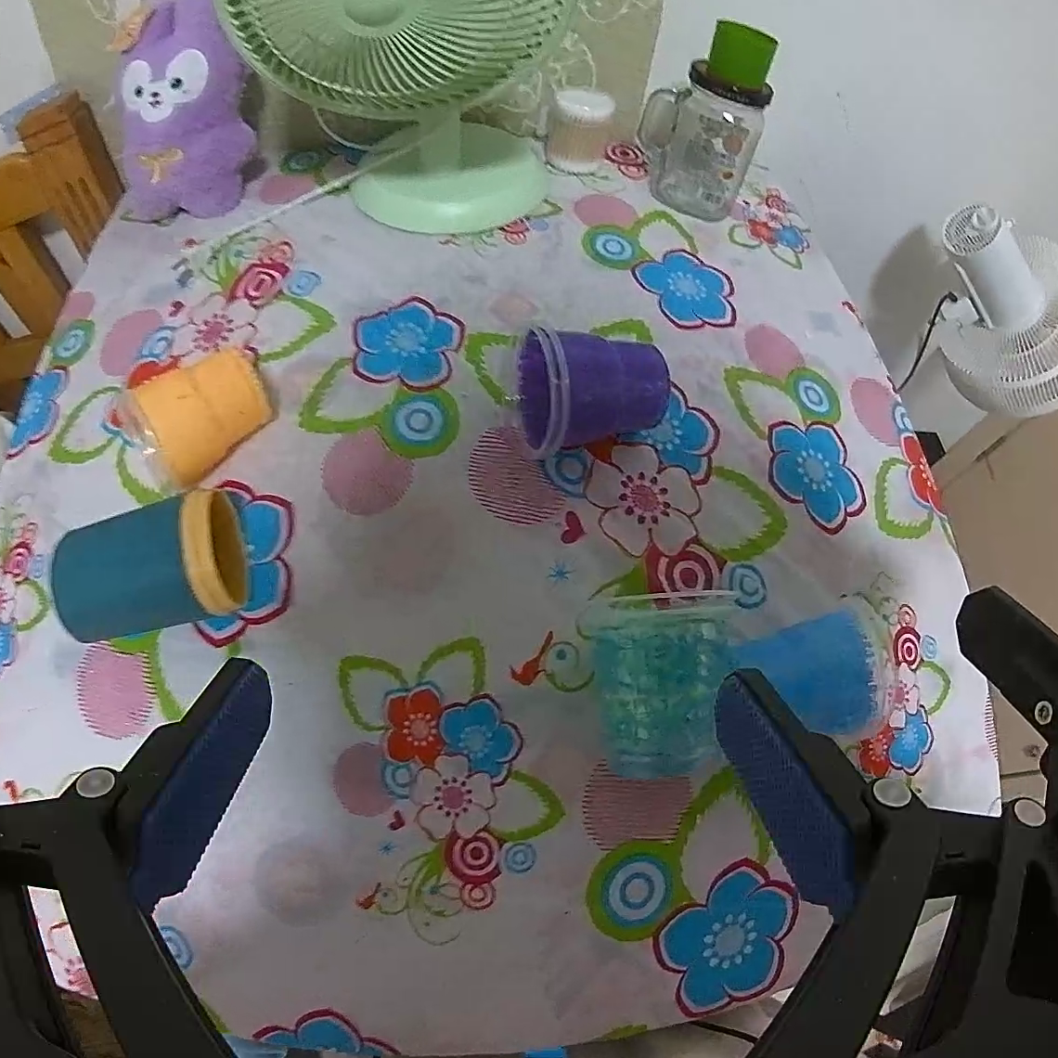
- Check which of the small container @ (581, 129) and the purple plush toy @ (180, 106) is farther from the camera.
- The small container
- How much distance separates the camera from the green fan @ (404, 17)? No need to be exact.
- About 22cm
- Is the purple cup @ (590, 399) small enough across to fit a 13cm opening?
- Yes
- what's the real distance the purple plush toy @ (180, 106) to the blue cup @ (814, 669)
No need to be exact.
- About 59cm
- Please determine how far apart the green fan @ (404, 17) and the orange cup @ (204, 422) are. No need to be exact.
- About 25cm
- Tell me which of the blue cup @ (814, 669) and the green lid @ (742, 56) sits nearer to the lens.
- The blue cup
